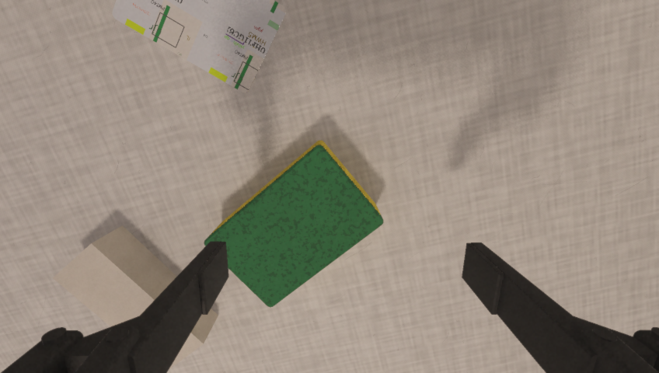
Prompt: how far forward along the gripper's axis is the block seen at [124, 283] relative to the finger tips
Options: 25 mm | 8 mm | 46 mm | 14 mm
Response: 46 mm

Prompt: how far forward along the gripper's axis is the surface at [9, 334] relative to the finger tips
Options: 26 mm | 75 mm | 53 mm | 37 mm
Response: 75 mm

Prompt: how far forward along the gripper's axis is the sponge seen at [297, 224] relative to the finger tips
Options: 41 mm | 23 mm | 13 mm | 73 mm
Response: 41 mm

